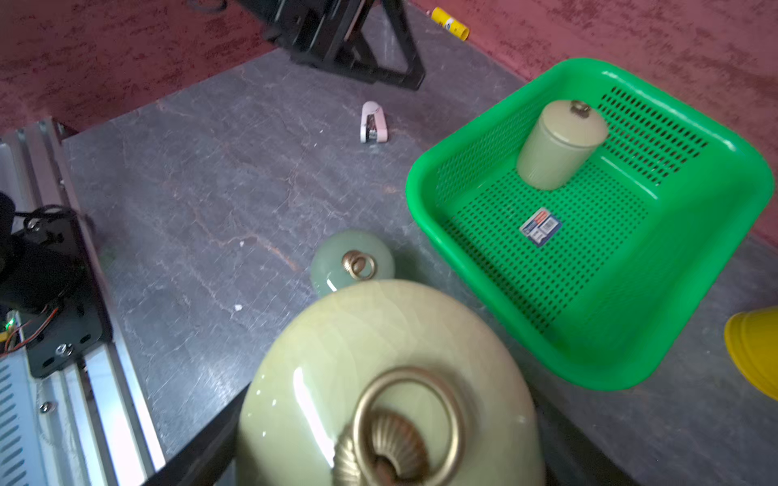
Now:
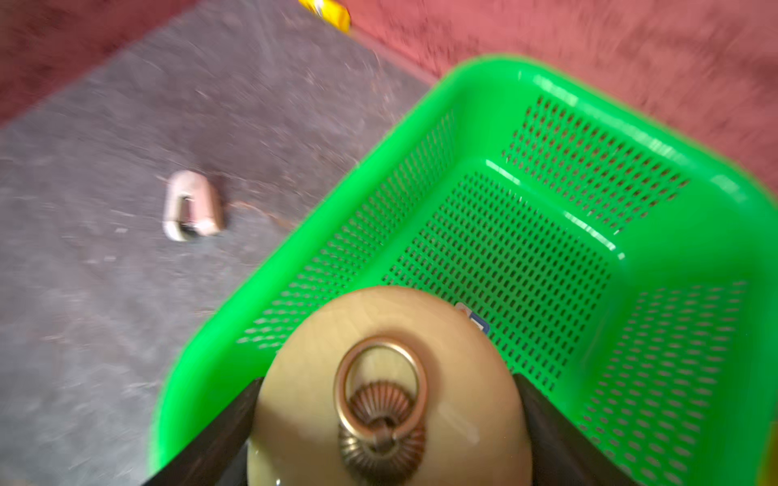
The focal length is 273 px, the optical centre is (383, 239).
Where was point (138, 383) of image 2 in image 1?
[336, 212]
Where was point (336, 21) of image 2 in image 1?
[459, 35]
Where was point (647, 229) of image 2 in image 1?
[677, 179]
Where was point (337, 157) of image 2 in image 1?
[460, 115]
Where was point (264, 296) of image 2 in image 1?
[453, 148]
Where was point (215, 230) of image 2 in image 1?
[385, 140]
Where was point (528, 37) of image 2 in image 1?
[607, 55]
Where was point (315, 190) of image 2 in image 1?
[446, 131]
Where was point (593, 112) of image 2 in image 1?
[648, 96]
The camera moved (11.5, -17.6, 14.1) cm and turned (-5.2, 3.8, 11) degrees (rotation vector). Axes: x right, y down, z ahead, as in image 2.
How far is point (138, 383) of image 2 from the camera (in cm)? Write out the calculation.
Match in image 1: (336, 212)
Lens distortion: small, but non-square pixels can throw off triangulation
Estimated depth ≈ 24.3 cm
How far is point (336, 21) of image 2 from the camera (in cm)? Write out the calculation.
Match in image 1: (459, 35)
Lens distortion: small, but non-square pixels can throw off triangulation
Estimated depth ≈ 41.7 cm
